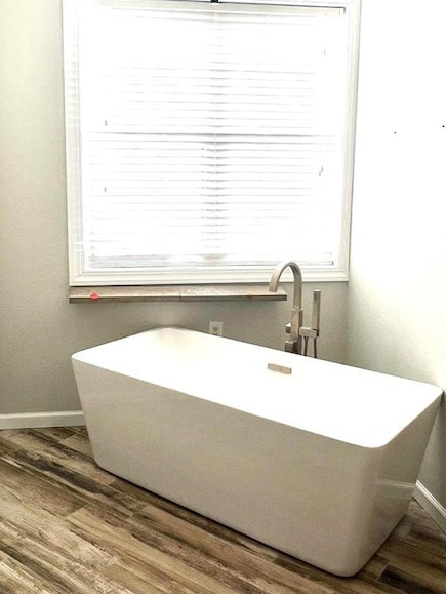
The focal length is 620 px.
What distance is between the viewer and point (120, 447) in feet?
8.75

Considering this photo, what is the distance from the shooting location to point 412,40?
254 centimetres

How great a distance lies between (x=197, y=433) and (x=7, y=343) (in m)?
1.28

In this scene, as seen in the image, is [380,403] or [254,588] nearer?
[254,588]

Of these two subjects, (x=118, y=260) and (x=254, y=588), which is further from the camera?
(x=118, y=260)

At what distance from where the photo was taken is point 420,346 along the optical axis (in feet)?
8.49

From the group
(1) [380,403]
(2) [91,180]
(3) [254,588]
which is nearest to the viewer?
(3) [254,588]

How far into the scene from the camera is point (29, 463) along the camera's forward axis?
2873 millimetres

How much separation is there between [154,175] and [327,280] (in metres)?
1.07

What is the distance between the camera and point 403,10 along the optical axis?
2.61m

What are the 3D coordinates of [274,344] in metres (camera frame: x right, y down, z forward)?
(0.27, 0.25, 3.34)

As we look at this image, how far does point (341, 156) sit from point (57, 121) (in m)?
1.46

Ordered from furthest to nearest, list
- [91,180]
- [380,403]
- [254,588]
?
[91,180]
[380,403]
[254,588]

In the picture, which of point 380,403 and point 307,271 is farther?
point 307,271

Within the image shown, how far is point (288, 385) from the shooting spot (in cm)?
283

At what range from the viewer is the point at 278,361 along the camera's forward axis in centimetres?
285

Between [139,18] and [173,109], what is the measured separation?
18.1 inches

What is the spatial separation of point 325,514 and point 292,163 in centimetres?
180

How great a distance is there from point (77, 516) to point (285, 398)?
1.02m

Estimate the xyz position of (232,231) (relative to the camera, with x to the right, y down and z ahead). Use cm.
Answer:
(5, -35, 324)

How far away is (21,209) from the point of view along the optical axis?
298cm

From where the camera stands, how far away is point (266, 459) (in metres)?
2.18

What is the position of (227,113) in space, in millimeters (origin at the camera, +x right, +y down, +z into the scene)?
(21, -939, 3098)
